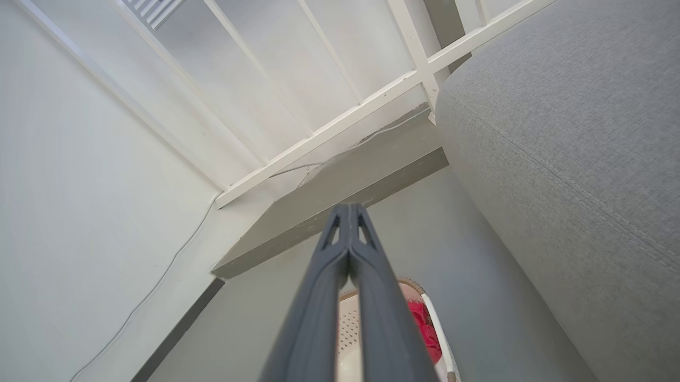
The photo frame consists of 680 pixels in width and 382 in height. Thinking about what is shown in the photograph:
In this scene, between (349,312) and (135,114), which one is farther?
(135,114)

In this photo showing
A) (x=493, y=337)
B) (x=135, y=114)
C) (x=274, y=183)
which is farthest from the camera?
(x=274, y=183)

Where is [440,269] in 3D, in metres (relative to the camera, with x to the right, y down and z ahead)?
(0.219, 0.176, 0.572)

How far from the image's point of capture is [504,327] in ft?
1.425

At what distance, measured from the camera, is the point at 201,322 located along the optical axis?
93.6cm

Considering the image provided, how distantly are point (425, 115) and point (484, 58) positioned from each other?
521 millimetres

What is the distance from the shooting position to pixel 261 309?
2.647ft

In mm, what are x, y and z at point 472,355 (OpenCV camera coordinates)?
(224, 281, 433)

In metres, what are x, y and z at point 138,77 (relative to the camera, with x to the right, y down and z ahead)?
(-0.637, -0.355, 0.797)

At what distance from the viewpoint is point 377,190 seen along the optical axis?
32.47 inches

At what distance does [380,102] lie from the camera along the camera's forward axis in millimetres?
801

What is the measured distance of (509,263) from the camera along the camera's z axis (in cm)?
49.9

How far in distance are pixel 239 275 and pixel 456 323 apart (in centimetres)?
80.7

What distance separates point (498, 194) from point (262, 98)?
927 mm

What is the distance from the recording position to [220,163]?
98.1 cm

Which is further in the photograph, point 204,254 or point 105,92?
point 204,254

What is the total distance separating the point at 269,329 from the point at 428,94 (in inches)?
33.19

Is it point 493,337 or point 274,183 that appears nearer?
point 493,337

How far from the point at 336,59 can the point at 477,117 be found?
19.98 inches

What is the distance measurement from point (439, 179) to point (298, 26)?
700 mm

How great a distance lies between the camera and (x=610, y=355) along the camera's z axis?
0.692 feet

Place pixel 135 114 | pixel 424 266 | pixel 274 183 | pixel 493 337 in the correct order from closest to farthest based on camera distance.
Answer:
pixel 493 337 → pixel 424 266 → pixel 135 114 → pixel 274 183

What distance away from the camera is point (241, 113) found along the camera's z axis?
103.1cm
